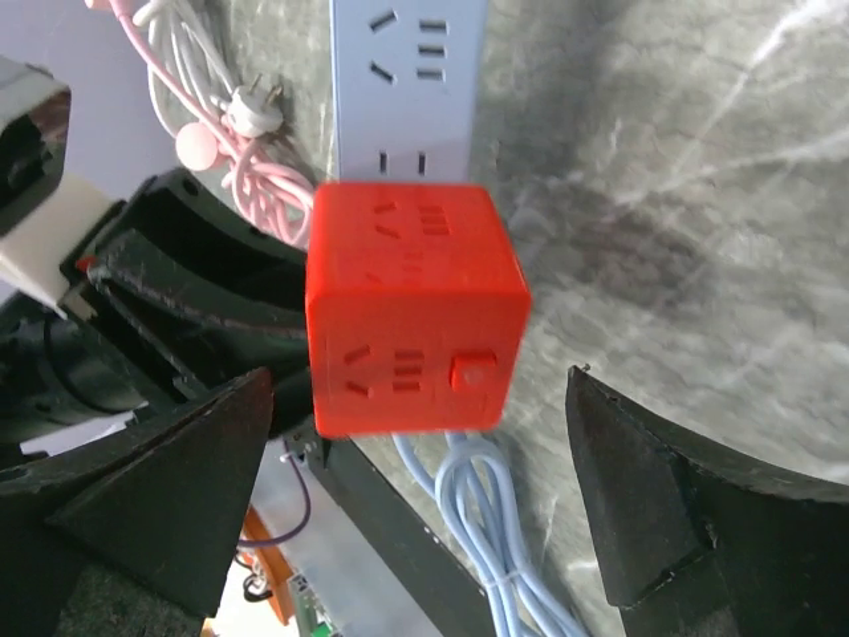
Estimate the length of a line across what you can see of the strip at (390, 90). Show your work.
Actual size ≈ 4.2 cm
Edge pixels: (333, 90), (475, 90)
Apparent size = 475 - 333 = 142 px
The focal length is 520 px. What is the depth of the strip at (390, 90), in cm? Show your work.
Depth = focal length · actual size / apparent size = 520 · 4.2 / 142 = 15.4 cm
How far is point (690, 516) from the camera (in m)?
0.07
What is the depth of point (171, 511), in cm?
9.5
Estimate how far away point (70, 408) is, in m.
0.21
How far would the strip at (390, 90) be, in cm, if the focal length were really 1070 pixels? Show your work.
Depth = focal length · actual size / apparent size = 1070 · 4.2 / 142 = 31.6 cm
